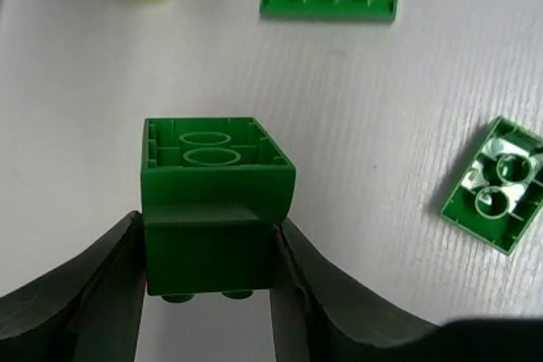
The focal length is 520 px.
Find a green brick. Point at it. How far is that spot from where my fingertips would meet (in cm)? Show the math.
Where the fingertips would meet: at (210, 226), depth ~ 14.9 cm
Green brick: at (498, 196), depth ~ 20.9 cm
Ahead = object depth - fingertip depth = 20.9 - 14.9 = 6.0 cm
Right of the fingertips ~ 11.5 cm
Down from the fingertips ~ -0.5 cm
Distance = sqrt(ahead**2 + right**2 + down**2) = sqrt(6.0**2 + 11.5**2 + (-0.5)**2) = 13.0 cm
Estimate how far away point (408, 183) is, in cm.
23.8
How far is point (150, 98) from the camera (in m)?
0.277
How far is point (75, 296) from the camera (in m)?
0.085
